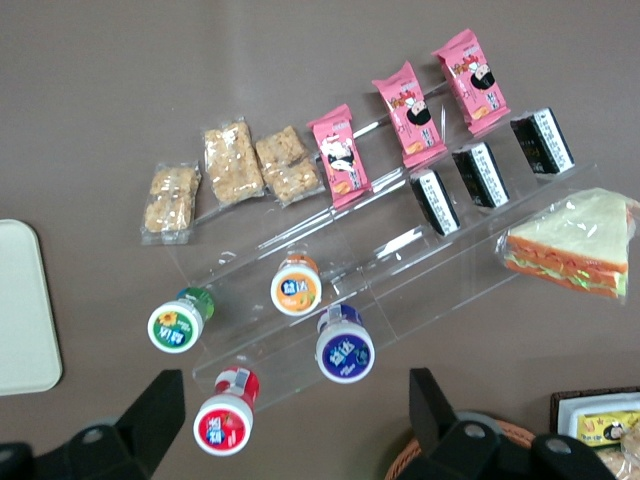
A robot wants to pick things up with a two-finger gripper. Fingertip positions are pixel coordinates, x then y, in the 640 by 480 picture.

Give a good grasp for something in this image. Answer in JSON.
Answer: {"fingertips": [[306, 349], [380, 336]]}

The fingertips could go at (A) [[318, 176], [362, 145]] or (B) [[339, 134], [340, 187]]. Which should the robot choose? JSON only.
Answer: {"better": "A", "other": "too_narrow"}

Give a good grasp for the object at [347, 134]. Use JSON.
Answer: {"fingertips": [[315, 166], [362, 150]]}

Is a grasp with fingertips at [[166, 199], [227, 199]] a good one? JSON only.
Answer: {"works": false, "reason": "finger_hits_object"}

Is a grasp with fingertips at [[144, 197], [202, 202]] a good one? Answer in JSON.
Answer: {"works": true}

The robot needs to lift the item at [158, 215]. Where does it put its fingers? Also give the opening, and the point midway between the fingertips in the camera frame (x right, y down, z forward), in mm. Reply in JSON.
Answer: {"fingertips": [[142, 200], [202, 206]], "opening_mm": 87, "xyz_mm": [-217, -53, 550]}

